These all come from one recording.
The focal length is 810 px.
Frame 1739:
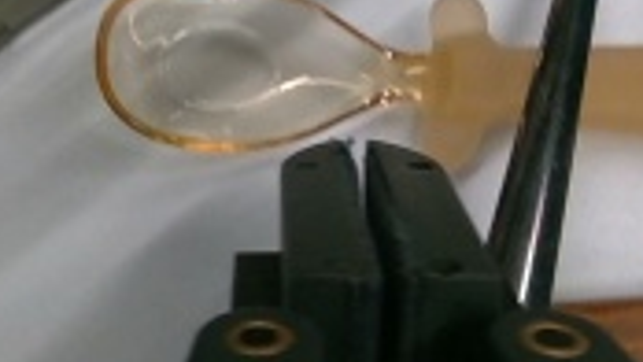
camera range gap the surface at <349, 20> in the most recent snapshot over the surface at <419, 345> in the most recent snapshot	62 mm
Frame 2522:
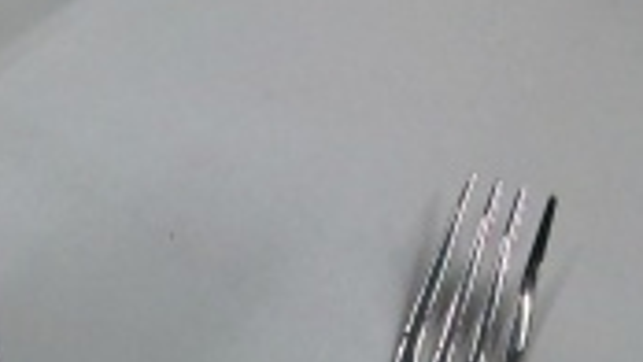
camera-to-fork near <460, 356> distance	161 mm
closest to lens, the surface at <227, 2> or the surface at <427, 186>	the surface at <427, 186>
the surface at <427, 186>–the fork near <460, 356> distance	45 mm
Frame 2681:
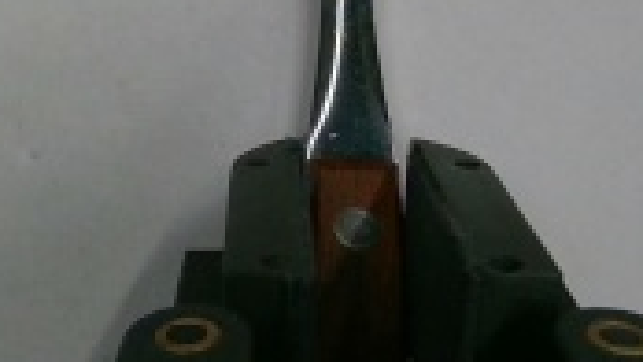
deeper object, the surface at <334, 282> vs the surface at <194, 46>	the surface at <194, 46>
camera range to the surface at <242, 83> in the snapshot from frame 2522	207 mm
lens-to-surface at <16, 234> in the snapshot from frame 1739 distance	121 mm
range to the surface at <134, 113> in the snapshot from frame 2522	194 mm
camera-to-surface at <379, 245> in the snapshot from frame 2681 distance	93 mm
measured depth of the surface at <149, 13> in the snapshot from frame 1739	136 mm
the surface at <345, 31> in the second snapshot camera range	227 mm
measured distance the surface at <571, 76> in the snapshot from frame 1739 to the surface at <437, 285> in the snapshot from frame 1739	65 mm
